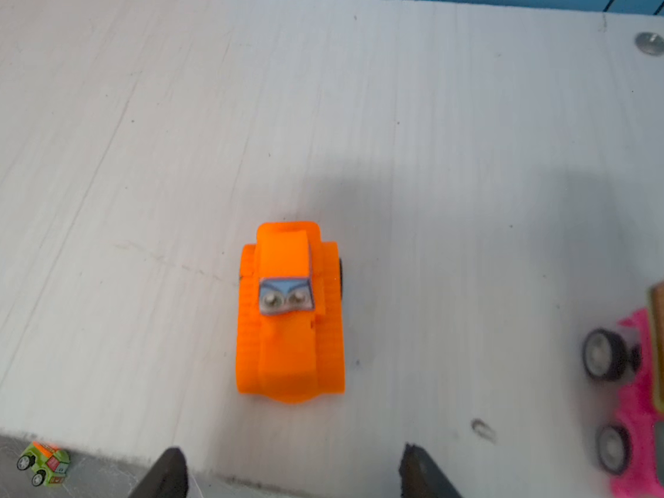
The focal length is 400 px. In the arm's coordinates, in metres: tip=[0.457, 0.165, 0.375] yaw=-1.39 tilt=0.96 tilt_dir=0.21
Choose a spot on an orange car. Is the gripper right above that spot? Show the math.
Orange car: at (289, 315)
Going straight down, the gripper lands at: (291, 467)
Offset right in the picture ≈ 0.002 m
Offset up in the picture ≈ 0.031 m
Picture right, in the arm's axes = (cos(yaw), sin(yaw)) = (cos(-1.39), sin(-1.39)) = (0.180, -0.984)
Picture up, in the arm's axes = (-sin(yaw), cos(yaw)) = (0.984, 0.180)
Move = offset right × picture right + offset up × picture up = 0.002 × (0.180, -0.984) + 0.031 × (0.984, 0.180) = (0.031, 0.004) m
New position = tip + move = (0.457, 0.165) + (0.031, 0.004) = (0.488, 0.169) m
Distance to move = √(0.031² + 0.004²) = 0.031 m
Lined up (within 0.02 m)? 0.031 ≥ 0.02, so no
